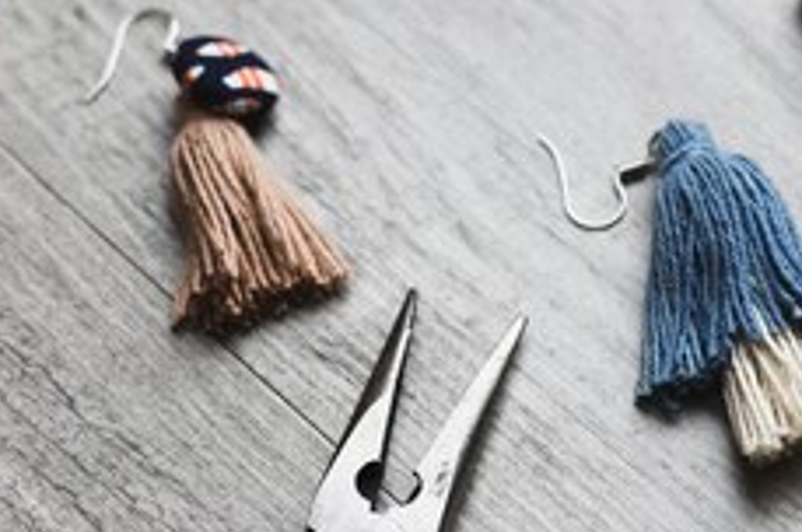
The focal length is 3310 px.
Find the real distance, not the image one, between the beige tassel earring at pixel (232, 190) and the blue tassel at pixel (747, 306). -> 7.1 centimetres
